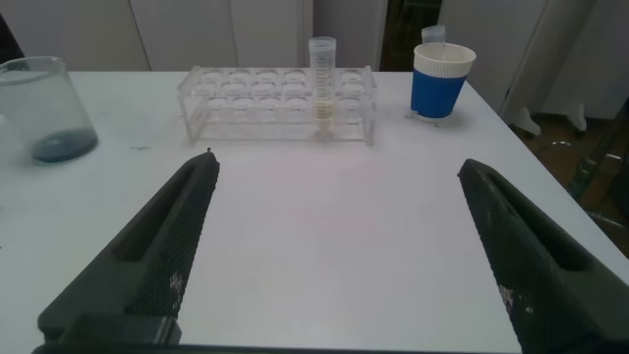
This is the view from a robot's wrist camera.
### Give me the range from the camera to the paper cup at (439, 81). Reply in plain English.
It's about 16.2 inches away.

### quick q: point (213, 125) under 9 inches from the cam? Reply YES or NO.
NO

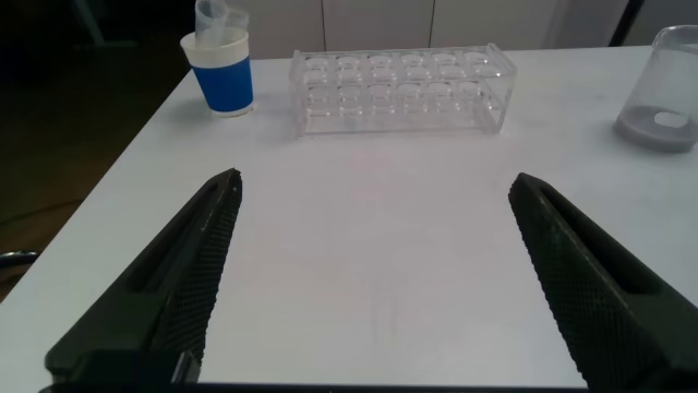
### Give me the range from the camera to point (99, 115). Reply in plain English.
It's about 82.2 inches away.

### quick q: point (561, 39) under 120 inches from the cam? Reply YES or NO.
YES

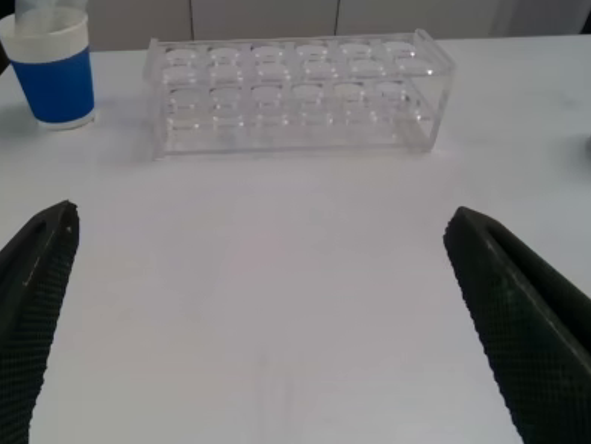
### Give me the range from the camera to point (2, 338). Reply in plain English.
It's about 2.8 inches away.

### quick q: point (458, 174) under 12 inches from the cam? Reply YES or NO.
NO

